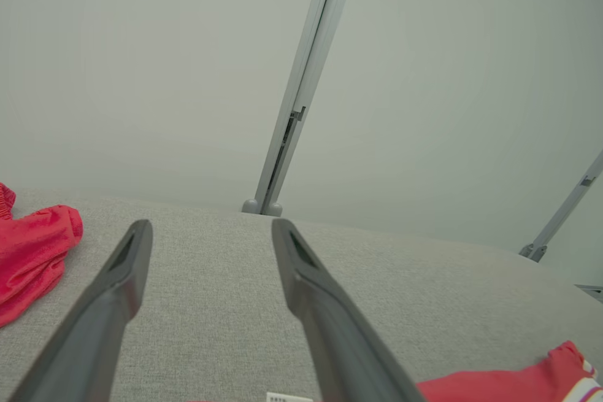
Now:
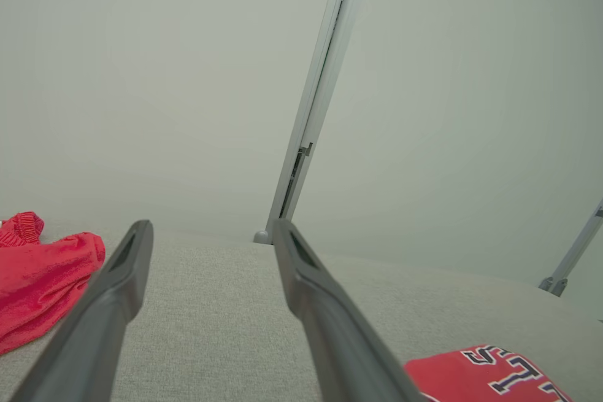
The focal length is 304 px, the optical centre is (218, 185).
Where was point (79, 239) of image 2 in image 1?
[53, 212]
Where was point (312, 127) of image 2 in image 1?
[305, 91]
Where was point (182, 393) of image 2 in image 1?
[168, 377]
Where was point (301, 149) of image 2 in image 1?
[293, 114]
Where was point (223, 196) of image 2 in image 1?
[211, 163]
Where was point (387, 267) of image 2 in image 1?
[378, 236]
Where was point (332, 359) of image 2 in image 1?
on the gripper
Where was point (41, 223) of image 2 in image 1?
[12, 194]
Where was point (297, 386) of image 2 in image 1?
[289, 365]
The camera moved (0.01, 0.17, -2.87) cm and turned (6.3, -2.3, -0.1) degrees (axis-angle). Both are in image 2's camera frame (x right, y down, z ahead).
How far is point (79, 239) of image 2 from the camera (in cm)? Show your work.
Same point in image 1: (53, 212)
Lens distortion: small
Without the rotation = (53, 212) rotated by (-6.3, 2.3, 0.1) degrees = (66, 245)
Disparity in x = 66 - 79 = -13 px
Pixels from centre = 66 - 218 = -152 px
Depth = (focal length * move right - pixels from centre * move ahead) / disparity = (304 * 0.01 - (-152) * (-2.87)) / (-13) = (3.04 - 436.24) / (-13) = -433.2 / (-13) = 33.3 cm
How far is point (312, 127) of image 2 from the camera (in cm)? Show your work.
Same point in image 1: (305, 91)
Lens distortion: small
Without the rotation = (305, 91) rotated by (-6.3, 2.3, 0.1) degrees = (316, 126)
Disparity in x = 316 - 312 = 4 px, too small to triangulate
Depth by eye ~ 75.5 cm
